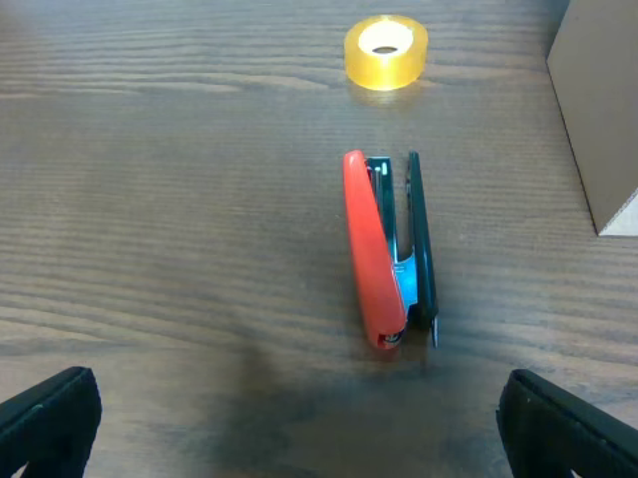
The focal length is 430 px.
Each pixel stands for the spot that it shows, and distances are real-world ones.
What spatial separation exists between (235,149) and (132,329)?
0.401 feet

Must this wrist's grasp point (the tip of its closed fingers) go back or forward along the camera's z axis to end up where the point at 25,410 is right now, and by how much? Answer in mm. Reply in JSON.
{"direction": "back", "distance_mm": 24}

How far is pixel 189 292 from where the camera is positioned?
214 mm

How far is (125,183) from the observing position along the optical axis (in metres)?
0.257

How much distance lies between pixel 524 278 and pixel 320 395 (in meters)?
0.108

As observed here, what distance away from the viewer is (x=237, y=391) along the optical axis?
0.186 meters

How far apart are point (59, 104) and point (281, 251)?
0.217 m

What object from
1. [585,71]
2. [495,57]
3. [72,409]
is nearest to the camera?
[72,409]

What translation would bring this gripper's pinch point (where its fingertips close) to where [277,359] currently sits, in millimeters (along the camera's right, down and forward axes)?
(-13, 20, 98)

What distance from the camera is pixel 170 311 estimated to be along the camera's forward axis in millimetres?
209

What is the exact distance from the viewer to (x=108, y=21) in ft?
1.178

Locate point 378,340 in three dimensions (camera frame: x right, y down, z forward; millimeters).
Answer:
(25, 43, 184)

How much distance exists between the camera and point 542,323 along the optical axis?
19.2cm

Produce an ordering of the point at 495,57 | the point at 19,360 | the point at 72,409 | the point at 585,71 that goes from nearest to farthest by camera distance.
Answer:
the point at 72,409, the point at 19,360, the point at 585,71, the point at 495,57

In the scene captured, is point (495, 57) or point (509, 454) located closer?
point (509, 454)

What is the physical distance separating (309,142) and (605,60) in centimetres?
15.2

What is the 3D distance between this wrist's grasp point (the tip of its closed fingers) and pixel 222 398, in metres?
0.103

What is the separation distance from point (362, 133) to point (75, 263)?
18.0 centimetres

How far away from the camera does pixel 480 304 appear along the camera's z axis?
0.199m

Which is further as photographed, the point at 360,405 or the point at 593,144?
the point at 593,144

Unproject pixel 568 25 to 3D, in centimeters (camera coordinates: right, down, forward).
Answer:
(14.0, -12.0, 24.9)

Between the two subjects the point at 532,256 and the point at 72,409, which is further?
the point at 532,256

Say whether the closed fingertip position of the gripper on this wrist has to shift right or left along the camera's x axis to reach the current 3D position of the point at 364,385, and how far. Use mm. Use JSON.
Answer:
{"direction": "right", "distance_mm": 25}

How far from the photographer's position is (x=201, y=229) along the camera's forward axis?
23.4 centimetres

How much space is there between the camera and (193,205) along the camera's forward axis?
0.243 m

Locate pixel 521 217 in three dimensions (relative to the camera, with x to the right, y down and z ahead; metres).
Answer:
(0.101, -0.011, 0.222)

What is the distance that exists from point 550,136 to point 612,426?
0.214 metres
